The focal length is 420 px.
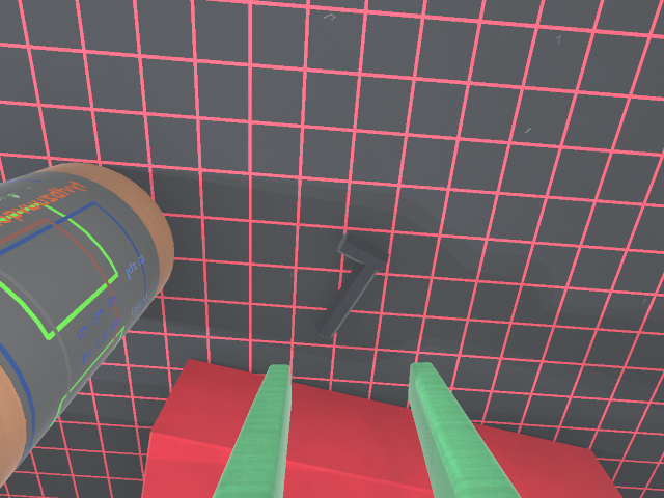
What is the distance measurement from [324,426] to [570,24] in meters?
0.166

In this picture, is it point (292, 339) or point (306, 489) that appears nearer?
point (306, 489)

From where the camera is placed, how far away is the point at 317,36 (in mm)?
135

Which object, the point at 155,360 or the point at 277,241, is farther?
the point at 155,360

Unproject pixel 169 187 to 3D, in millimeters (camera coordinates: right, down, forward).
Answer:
(-60, -23, 155)

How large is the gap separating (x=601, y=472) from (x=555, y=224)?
4.69 inches

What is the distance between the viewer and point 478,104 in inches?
5.58

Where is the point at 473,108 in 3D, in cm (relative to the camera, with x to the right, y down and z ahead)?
(4.8, -4.8, 14.2)

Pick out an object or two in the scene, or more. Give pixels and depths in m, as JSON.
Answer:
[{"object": "hex key", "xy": [353, 282], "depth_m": 0.160}]

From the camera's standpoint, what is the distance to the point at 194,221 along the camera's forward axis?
160 mm

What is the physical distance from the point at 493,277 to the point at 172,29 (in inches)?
5.69

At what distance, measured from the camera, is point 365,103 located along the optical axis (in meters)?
0.142

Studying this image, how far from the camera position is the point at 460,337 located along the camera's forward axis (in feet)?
0.584

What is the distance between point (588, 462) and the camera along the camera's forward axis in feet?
0.631

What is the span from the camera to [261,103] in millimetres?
143

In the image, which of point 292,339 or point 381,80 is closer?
point 381,80

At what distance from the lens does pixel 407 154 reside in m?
0.149

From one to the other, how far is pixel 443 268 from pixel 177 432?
11.5cm
